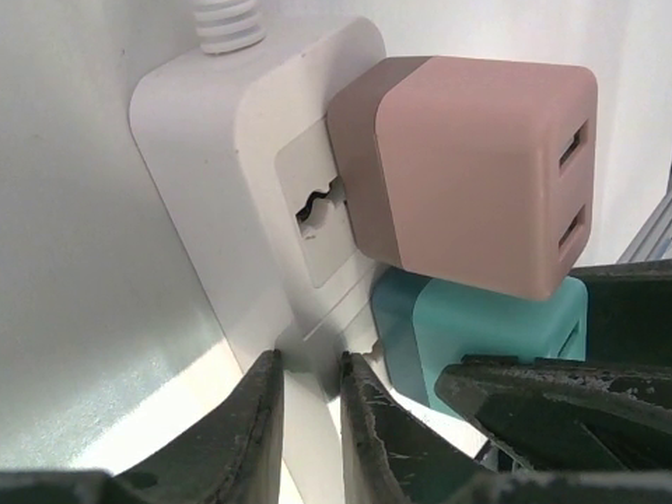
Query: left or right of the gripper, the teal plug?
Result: right
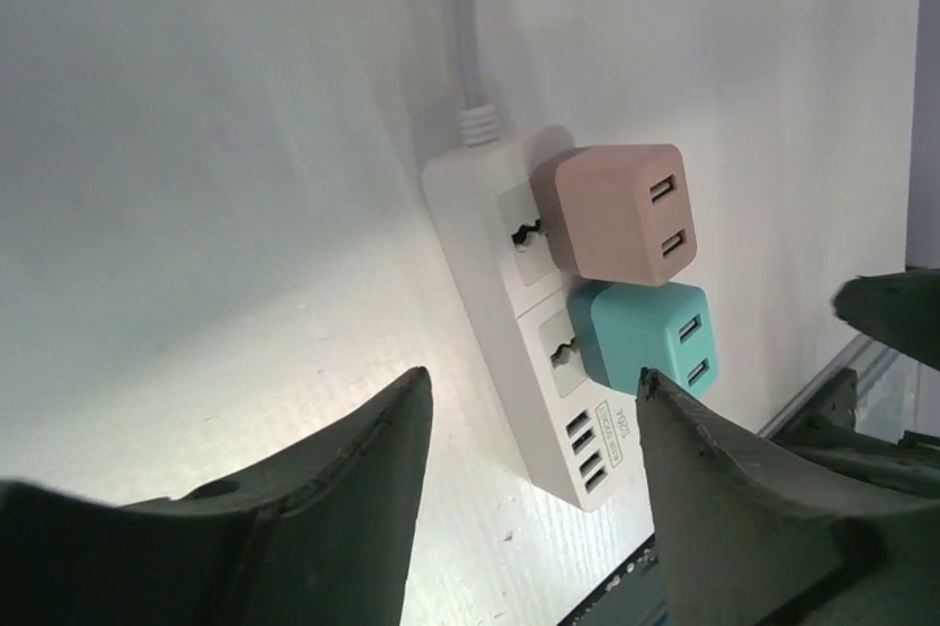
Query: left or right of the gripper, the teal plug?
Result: right
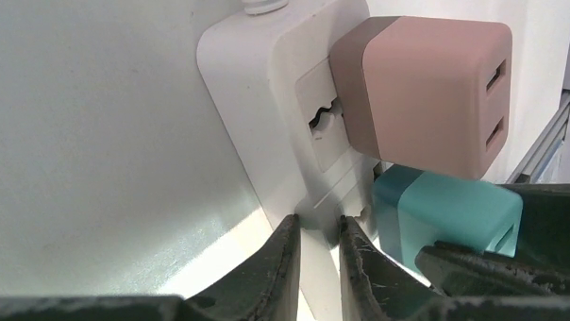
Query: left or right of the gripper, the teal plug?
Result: right
